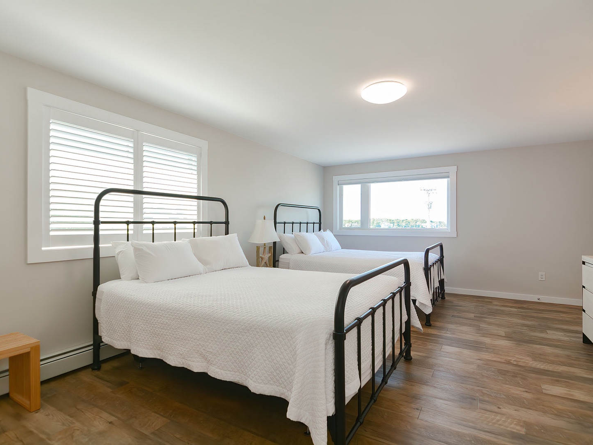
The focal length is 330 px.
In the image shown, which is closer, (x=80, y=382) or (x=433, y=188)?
(x=80, y=382)

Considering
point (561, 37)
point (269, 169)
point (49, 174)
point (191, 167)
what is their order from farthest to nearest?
point (269, 169)
point (191, 167)
point (49, 174)
point (561, 37)

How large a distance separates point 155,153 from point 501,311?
4494mm

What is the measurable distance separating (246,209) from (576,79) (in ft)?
11.3

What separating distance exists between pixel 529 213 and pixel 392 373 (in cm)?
381

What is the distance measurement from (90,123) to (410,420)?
3.12 metres

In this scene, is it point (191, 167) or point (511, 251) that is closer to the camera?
point (191, 167)

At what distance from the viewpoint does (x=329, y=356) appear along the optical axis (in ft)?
4.81

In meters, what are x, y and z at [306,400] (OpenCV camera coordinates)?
(0.04, 0.76, 1.41)

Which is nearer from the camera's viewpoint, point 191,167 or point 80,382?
point 80,382

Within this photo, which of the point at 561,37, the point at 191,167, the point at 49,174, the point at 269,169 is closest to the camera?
the point at 561,37

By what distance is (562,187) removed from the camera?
469 cm

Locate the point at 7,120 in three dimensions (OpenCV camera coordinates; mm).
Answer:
(-1960, -694, 2173)

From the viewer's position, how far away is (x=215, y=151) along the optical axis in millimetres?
3879

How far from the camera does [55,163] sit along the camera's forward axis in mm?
2424

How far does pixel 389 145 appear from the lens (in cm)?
477

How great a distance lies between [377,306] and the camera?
1.92 metres

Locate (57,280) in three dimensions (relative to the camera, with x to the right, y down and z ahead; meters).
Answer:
(-1.82, 0.44, 2.44)

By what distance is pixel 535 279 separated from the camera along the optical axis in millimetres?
4847

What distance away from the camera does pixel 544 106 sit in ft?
10.5

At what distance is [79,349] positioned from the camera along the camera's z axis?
254 cm

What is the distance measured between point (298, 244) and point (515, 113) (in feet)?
9.36

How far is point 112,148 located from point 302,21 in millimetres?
1945
